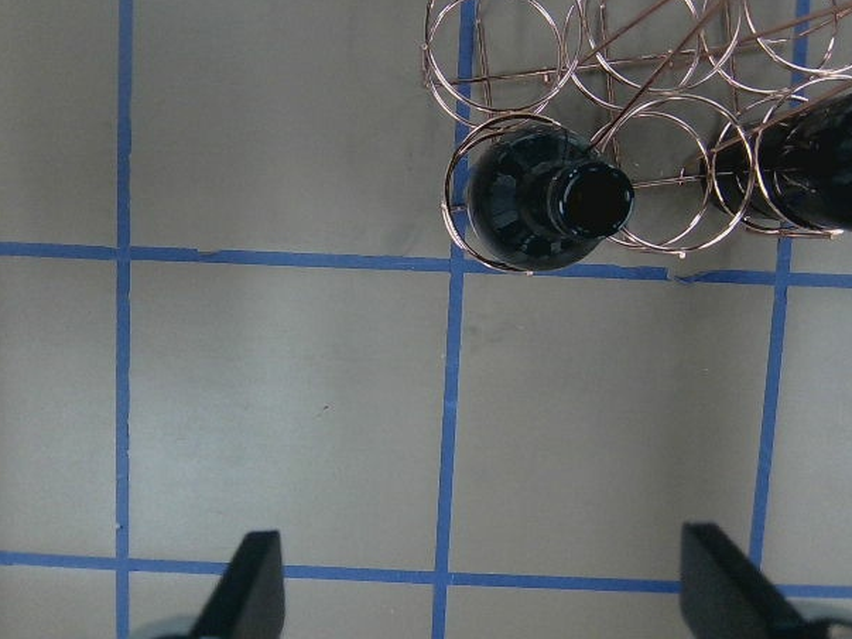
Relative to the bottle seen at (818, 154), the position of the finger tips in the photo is lower.
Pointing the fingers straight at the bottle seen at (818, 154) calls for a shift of 18.1 centimetres to the right and 11.5 centimetres up.
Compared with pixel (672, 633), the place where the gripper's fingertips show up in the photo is higher.
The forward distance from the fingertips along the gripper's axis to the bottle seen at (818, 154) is 17.4 centimetres.
